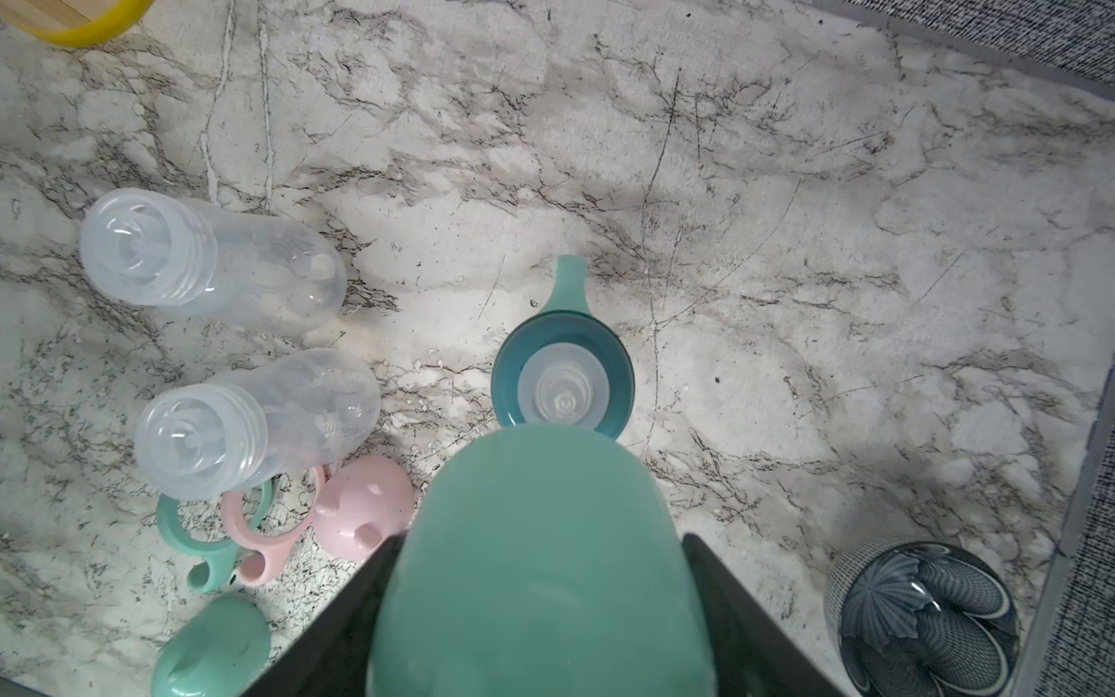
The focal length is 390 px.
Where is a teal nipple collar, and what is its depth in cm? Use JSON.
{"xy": [563, 376], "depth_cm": 16.9}
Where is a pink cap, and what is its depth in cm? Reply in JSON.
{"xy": [366, 502], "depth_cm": 28.0}
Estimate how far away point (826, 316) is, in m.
0.313
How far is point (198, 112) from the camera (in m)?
0.326
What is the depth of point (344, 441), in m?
0.272
